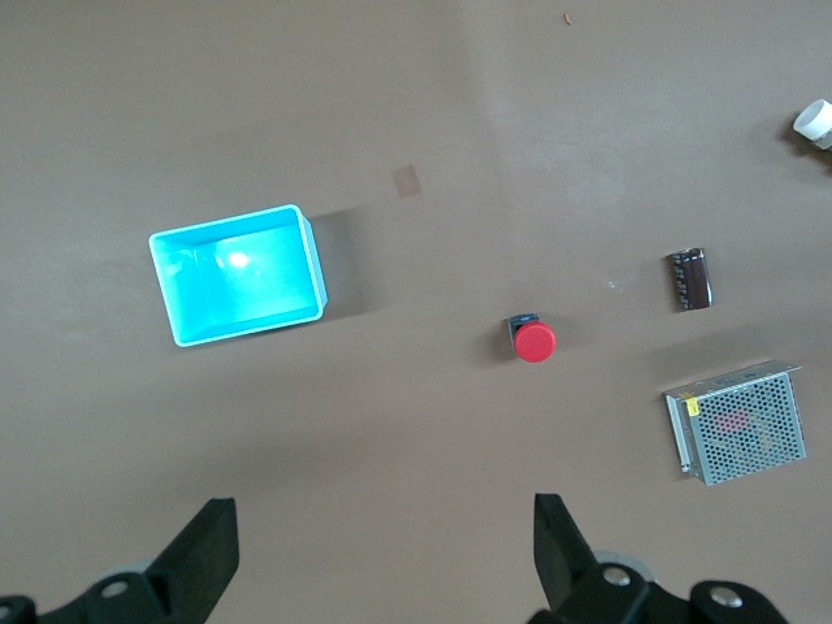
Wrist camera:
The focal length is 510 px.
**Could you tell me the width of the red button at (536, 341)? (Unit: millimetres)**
~40 mm

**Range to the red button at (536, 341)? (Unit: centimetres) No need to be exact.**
~48 cm

